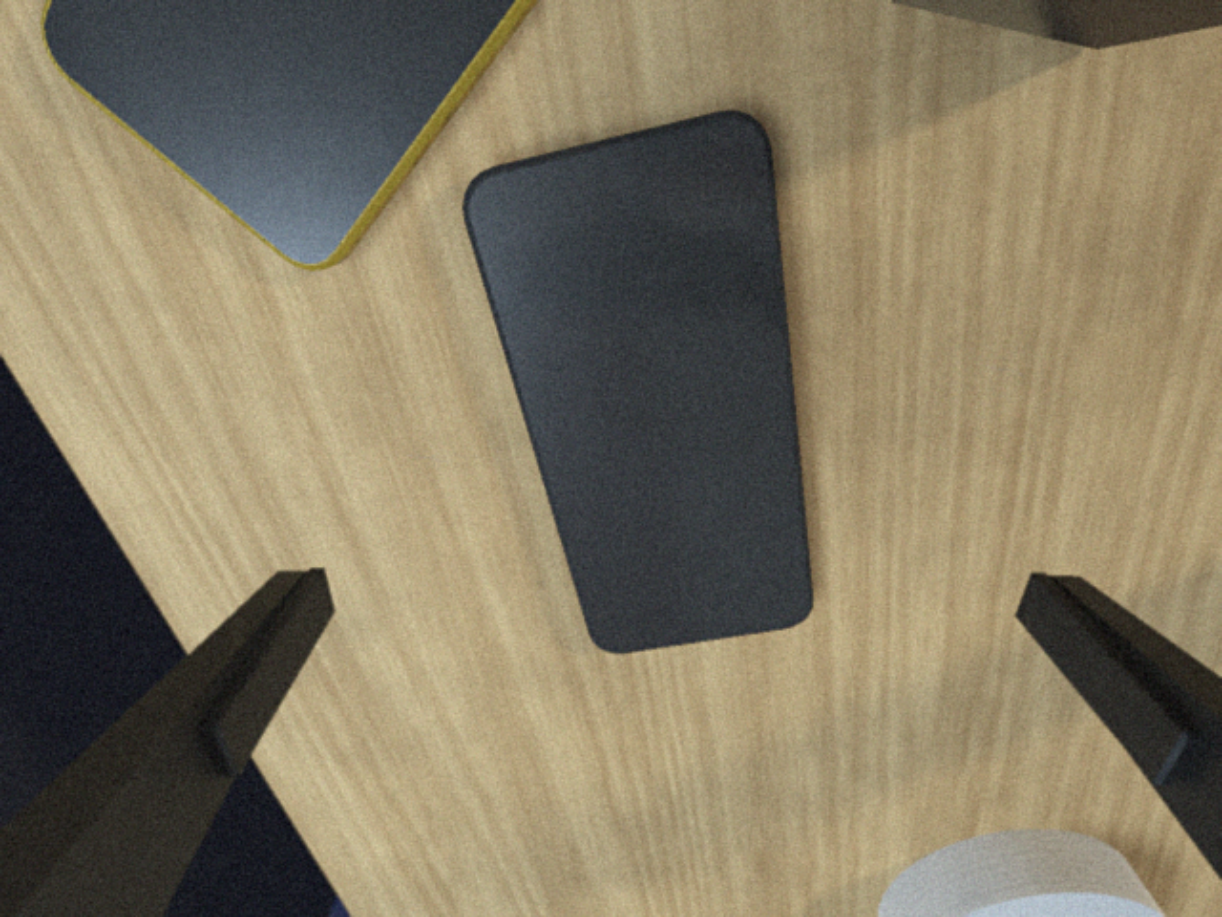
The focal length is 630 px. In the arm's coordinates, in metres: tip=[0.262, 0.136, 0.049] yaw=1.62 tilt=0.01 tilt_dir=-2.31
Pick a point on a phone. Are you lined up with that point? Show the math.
Phone: at (655, 375)
Going straight down, the gripper lands at: (654, 414)
Gap right in the image ≈ 0.000 m
Gap up in the image ≈ 0.011 m
Image right, in the arm's axes = (cos(yaw), sin(yaw)) = (cos(1.62), sin(1.62)) = (-0.049, 0.999)
Image up, in the arm's axes = (-sin(yaw), cos(yaw)) = (-0.999, -0.049)
Move = gap right × image right + gap up × image up = 0.000 × (-0.049, 0.999) + 0.011 × (-0.999, -0.049) = (-0.011, -0.001) m
Goal = tip + move = (0.262, 0.136) + (-0.011, -0.001) = (0.251, 0.135) m
Distance to move = √((-0.011)² + (-0.001)²) = 0.011 m
Lined up (within 0.02 m)? 0.011 < 0.02, so yes
